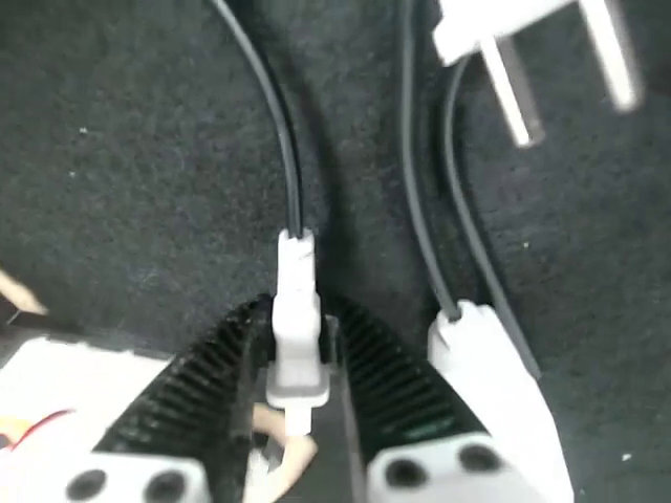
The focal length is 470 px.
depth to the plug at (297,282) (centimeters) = 11.2
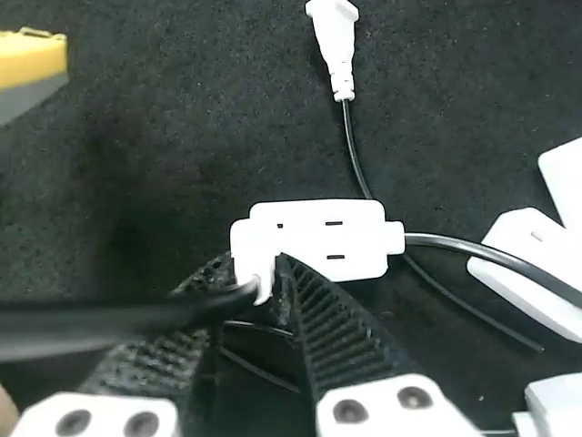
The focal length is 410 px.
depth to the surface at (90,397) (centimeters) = 7.7
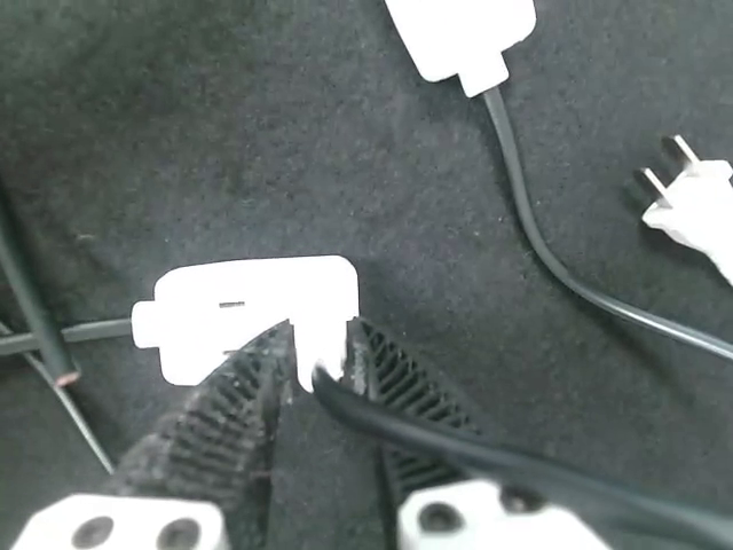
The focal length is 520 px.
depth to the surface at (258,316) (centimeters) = 12.6
